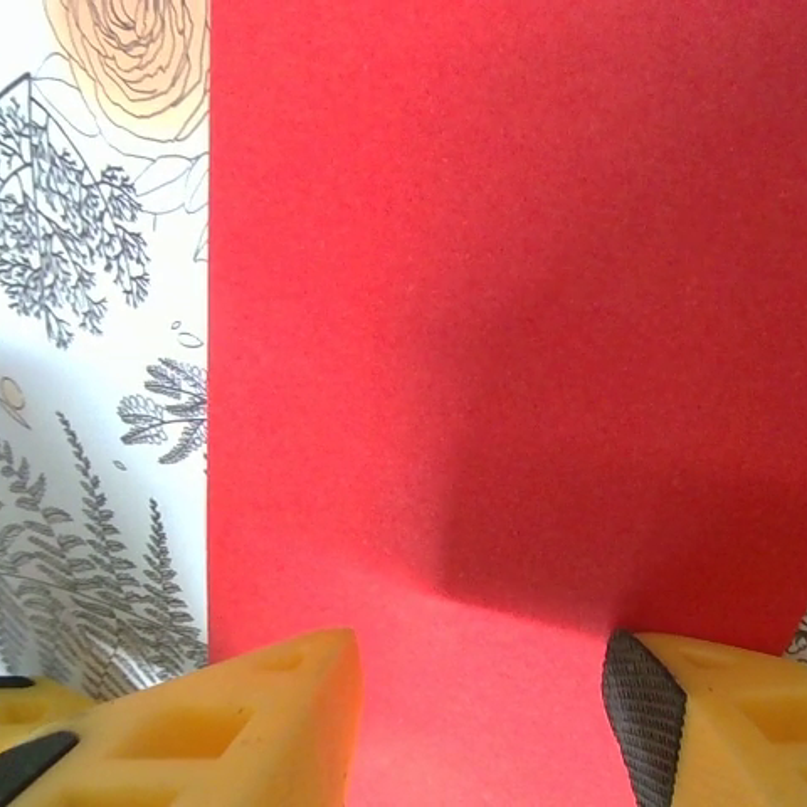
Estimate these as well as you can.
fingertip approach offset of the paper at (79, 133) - 0.044 meters
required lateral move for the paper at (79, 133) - left
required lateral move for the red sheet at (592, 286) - right
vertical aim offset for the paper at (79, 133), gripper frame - up 0.067 meters
